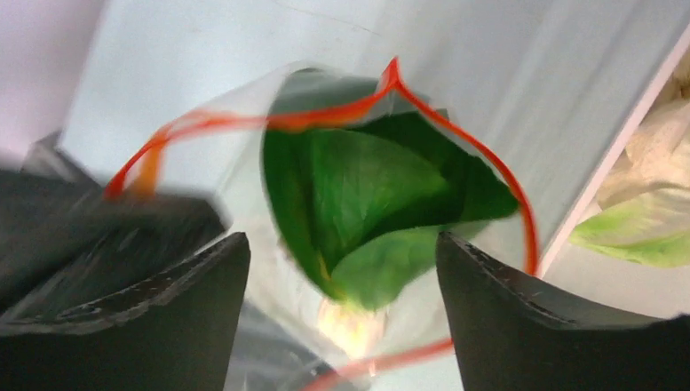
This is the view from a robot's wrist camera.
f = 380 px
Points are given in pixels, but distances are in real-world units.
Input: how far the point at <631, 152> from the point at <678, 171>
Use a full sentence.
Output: Between the point at <631, 152> and the point at <678, 171>, the distance is 1.0 inches.
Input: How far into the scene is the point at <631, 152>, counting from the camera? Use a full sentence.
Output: Looking through the camera, the point at <631, 152> is about 9.1 inches away.
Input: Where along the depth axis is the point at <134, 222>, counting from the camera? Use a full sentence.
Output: The scene depth at the point at <134, 222> is 4.7 inches.
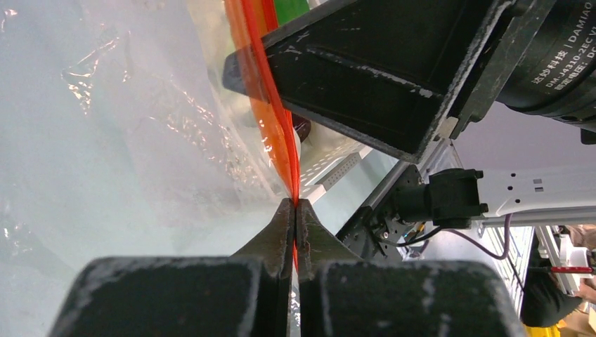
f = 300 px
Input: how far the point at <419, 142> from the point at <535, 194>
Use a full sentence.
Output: Between the point at <419, 142> and the point at <535, 194>, the distance is 14.9 inches.
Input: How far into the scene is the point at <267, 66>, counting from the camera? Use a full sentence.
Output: Looking through the camera, the point at <267, 66> is about 4.4 inches away.
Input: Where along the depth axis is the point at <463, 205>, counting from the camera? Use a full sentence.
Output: The scene depth at the point at <463, 205> is 16.7 inches.
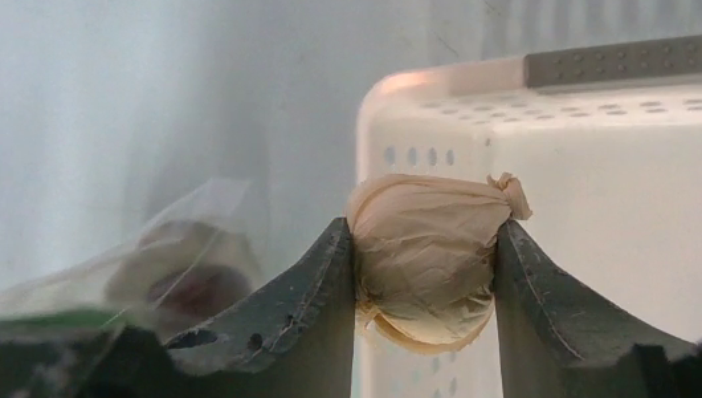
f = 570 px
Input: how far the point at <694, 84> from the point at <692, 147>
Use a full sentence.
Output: Between the point at <694, 84> and the point at <692, 147>, the distance is 3.0 inches.
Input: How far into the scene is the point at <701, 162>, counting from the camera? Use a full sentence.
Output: Looking through the camera, the point at <701, 162> is about 8.4 inches away.
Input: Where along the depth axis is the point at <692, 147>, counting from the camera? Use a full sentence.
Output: The scene depth at the point at <692, 147> is 8.4 inches.
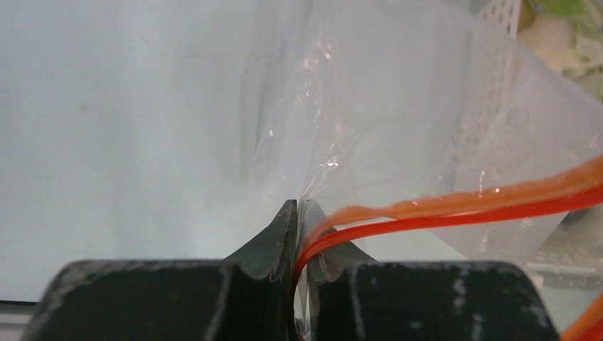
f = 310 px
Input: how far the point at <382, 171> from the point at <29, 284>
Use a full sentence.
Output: Between the point at <382, 171> and the point at <29, 284>, the distance is 17.4 inches.
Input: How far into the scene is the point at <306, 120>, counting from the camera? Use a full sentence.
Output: Looking through the camera, the point at <306, 120> is about 14.0 inches away.
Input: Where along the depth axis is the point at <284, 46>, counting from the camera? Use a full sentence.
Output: The scene depth at the point at <284, 46> is 13.7 inches.
